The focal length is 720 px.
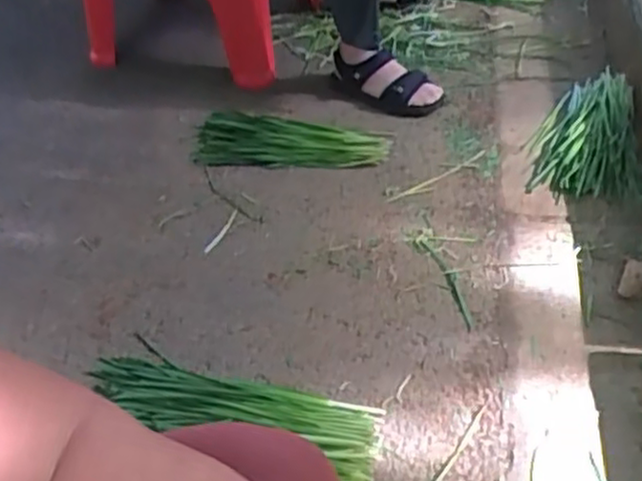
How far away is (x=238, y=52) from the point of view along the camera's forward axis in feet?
4.842

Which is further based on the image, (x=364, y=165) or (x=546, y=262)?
(x=364, y=165)

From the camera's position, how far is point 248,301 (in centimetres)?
106.6

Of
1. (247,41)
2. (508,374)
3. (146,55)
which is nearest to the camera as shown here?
(508,374)

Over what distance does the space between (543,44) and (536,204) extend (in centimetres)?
55.9

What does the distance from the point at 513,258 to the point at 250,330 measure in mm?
412

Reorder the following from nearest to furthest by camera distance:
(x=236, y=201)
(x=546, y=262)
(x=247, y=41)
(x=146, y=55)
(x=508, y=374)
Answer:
1. (x=508, y=374)
2. (x=546, y=262)
3. (x=236, y=201)
4. (x=247, y=41)
5. (x=146, y=55)

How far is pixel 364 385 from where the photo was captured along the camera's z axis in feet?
3.111

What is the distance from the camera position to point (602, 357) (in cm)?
95.5

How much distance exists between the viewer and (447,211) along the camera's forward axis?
46.55 inches

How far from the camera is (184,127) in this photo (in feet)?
4.707

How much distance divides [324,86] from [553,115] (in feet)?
1.504

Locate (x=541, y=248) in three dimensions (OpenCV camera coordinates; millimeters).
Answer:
(338, 12, 1109)

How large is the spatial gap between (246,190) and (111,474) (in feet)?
3.180

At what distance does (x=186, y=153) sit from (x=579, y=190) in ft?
2.323

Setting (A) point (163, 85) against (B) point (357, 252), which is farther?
(A) point (163, 85)

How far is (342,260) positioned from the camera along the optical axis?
3.675 ft

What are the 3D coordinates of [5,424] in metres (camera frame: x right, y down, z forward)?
(-0.127, 0.074, 0.293)

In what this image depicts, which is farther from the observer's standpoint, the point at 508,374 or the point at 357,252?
the point at 357,252

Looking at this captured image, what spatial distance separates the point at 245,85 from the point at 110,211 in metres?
0.447

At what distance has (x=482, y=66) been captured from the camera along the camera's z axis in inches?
59.83

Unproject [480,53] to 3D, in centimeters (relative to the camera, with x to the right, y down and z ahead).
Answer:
(34.0, -39.9, 154.4)

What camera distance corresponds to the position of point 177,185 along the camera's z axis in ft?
4.205
